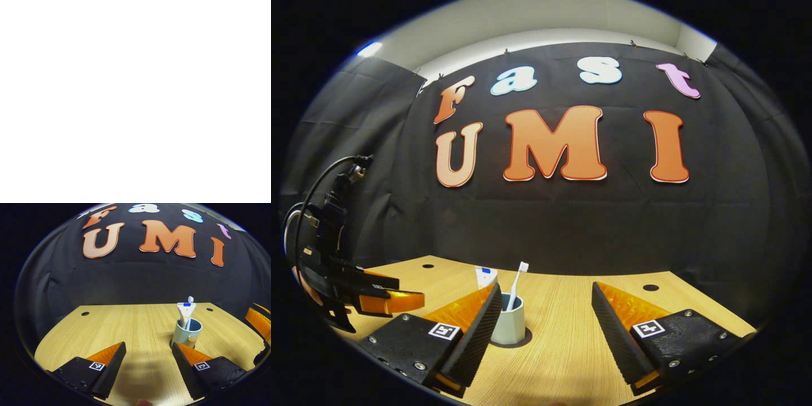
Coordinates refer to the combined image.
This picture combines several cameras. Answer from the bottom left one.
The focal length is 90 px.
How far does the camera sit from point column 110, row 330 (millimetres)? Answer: Estimated at 381 millimetres.
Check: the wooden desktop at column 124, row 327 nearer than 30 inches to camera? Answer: Yes
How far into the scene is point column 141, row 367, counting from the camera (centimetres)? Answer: 19.5 centimetres, roughly.
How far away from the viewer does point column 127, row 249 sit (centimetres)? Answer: Roughly 41.0 centimetres.
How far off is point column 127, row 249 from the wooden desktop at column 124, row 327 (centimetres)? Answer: It comes to 46.0 centimetres.
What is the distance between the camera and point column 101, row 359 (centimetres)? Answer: It's about 7.9 centimetres away.
